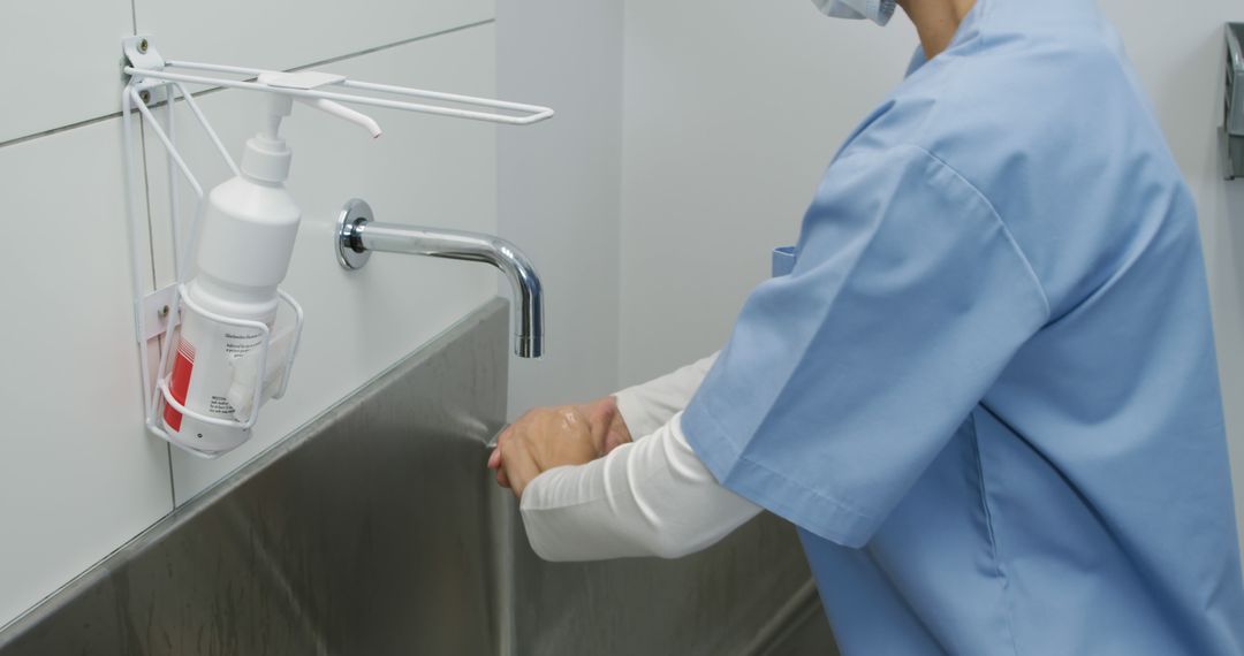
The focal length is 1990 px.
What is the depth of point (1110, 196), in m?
1.330
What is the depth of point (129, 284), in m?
1.321
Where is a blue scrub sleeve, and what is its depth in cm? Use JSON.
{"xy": [866, 346], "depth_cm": 132.6}
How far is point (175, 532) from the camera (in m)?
1.376
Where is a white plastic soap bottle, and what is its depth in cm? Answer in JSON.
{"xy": [237, 282], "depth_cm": 128.7}
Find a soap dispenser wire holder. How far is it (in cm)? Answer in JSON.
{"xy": [173, 296], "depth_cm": 135.7}
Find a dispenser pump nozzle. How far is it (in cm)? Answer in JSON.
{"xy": [279, 107], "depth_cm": 128.0}
